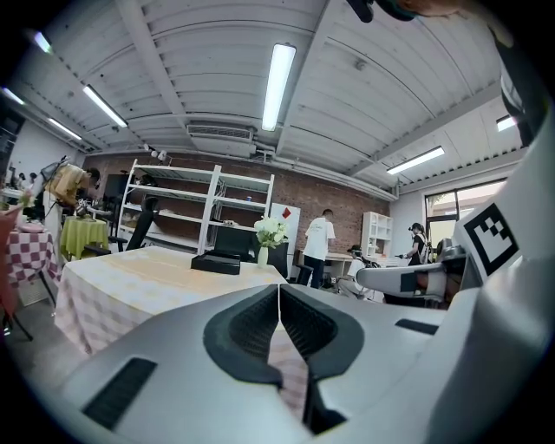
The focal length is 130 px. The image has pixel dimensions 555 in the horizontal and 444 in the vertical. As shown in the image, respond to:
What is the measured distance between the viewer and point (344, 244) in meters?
3.106

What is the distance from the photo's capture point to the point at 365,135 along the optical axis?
1.806 m

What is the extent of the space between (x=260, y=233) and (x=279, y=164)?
2327mm

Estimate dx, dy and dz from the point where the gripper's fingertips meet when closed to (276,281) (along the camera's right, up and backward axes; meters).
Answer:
(-0.012, -0.219, -0.456)

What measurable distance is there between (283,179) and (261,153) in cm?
76.4

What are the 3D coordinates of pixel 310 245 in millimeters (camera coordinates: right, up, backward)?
(532, -381, -2008)

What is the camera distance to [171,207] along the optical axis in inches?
94.51

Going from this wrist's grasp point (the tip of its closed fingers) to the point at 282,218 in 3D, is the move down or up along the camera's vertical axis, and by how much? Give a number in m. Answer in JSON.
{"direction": "up", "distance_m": 0.102}

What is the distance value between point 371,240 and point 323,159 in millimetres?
2432

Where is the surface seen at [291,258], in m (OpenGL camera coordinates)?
(0.256, -0.648, -2.223)

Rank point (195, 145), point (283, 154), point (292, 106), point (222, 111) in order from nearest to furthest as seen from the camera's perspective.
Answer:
point (292, 106) < point (222, 111) < point (195, 145) < point (283, 154)

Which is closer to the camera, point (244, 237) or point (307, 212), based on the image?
point (244, 237)

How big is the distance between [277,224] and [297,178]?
2.533m

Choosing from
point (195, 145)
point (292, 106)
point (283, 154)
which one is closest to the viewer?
point (292, 106)

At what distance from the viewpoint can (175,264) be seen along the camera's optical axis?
486mm

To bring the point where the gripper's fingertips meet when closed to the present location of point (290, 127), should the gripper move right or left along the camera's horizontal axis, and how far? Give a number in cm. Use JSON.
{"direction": "right", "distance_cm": 22.1}

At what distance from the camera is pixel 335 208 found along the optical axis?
10.233 feet

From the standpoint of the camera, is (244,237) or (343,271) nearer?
(244,237)

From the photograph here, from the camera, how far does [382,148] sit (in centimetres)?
195.4

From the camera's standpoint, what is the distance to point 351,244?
3149mm

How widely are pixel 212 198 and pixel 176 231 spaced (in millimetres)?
1271

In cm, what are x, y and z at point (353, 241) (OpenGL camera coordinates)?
(201.9, -52.5, -316.3)

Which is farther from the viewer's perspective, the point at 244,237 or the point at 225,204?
the point at 225,204

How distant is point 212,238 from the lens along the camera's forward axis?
2.425m

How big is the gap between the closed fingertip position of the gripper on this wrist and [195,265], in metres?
0.556

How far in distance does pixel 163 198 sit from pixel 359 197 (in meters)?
4.938

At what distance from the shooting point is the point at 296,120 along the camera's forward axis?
1863mm
